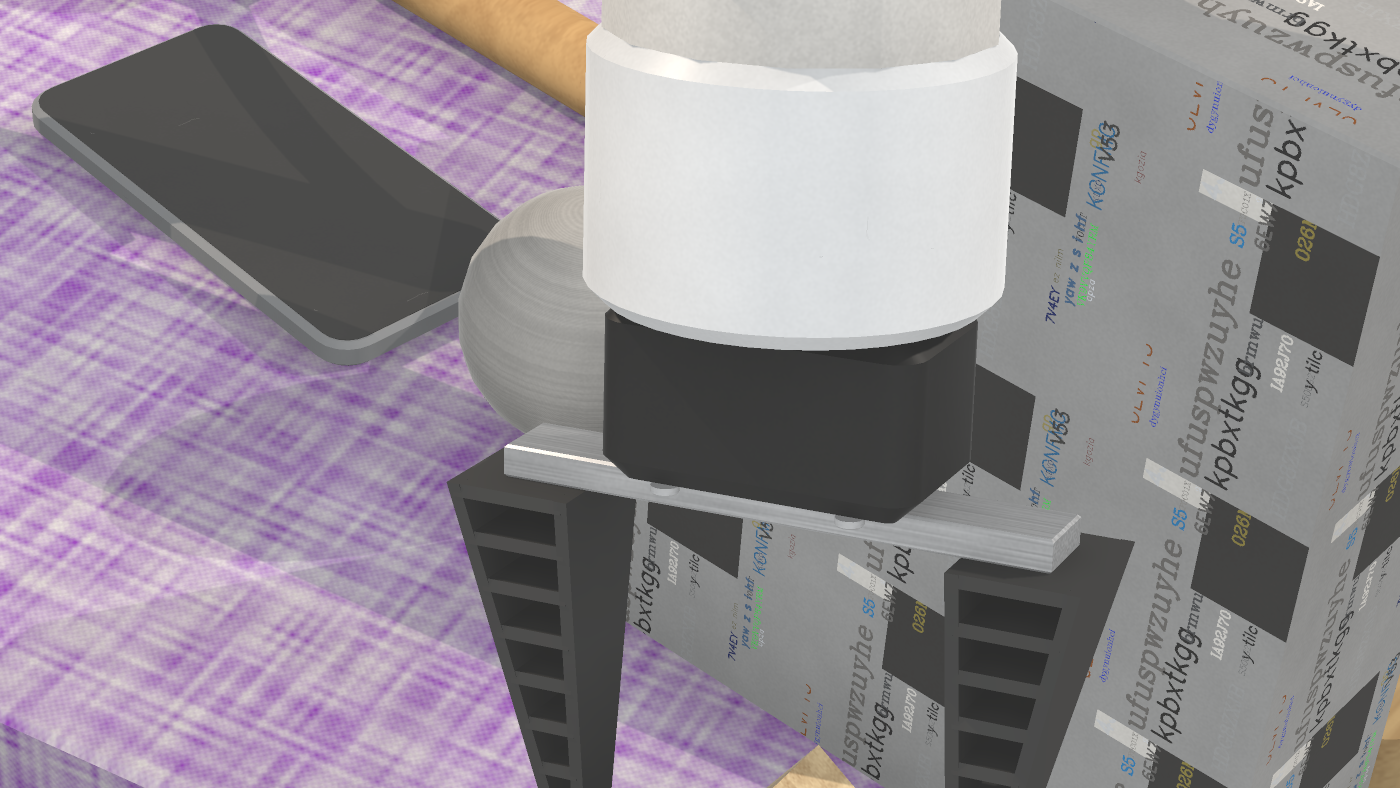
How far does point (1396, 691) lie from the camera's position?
0.735m

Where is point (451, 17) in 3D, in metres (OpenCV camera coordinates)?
(-0.073, -0.110, 0.945)

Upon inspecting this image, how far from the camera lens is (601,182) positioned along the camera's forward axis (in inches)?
20.64

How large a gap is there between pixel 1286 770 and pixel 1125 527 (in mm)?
68

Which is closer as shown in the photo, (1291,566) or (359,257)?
(1291,566)

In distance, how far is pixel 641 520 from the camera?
2.457 ft

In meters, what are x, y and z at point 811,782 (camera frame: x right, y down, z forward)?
(0.020, 0.070, 0.585)

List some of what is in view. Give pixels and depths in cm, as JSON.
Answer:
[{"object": "phone", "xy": [274, 189], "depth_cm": 88.5}]

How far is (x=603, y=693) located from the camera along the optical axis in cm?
58.5

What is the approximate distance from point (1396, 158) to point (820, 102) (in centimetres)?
11.7

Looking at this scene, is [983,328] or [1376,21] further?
[983,328]

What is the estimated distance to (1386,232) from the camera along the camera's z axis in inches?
22.27

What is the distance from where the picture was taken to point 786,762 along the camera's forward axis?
74.0cm

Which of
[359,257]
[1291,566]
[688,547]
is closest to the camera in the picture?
[1291,566]

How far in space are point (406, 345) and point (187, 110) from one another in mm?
114

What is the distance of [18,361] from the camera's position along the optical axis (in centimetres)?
83.4

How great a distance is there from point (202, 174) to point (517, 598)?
13.31 inches

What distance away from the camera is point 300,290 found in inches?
33.51
